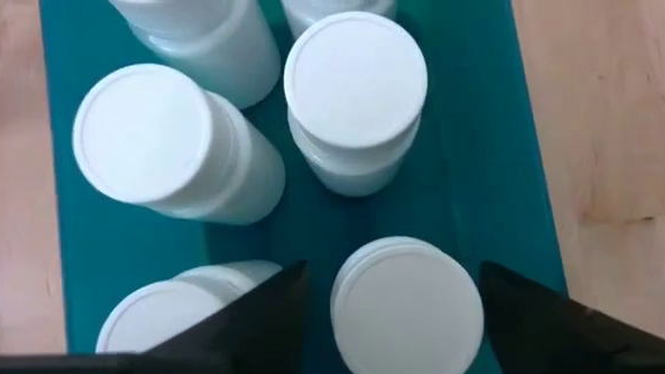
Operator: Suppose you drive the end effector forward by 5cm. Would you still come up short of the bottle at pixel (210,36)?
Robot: No.
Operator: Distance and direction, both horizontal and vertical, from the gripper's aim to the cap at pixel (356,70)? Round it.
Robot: Translate 1cm left and 6cm up.
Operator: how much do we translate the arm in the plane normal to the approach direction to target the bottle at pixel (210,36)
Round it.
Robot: Correction is 6cm left and 7cm up.
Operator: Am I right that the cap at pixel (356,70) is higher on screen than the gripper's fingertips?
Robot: Yes.
